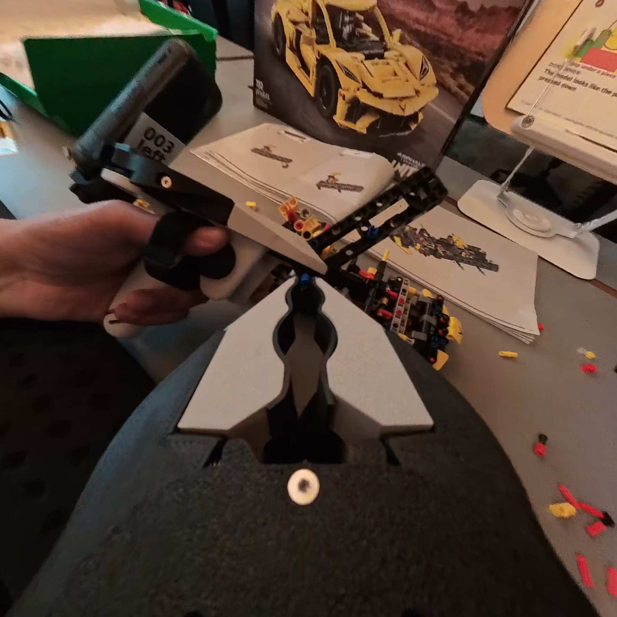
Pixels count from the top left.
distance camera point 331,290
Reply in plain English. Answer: Roughly 12.0 cm from the viewpoint.
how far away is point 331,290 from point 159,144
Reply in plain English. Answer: Just about 18.1 cm.
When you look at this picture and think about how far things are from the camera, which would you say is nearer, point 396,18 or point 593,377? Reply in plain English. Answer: Point 593,377 is in front.
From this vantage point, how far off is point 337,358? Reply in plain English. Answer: Somewhere near 8.4 cm.
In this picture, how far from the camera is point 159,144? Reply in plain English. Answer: About 19.3 cm.
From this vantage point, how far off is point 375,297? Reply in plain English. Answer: Roughly 25.7 cm from the viewpoint.
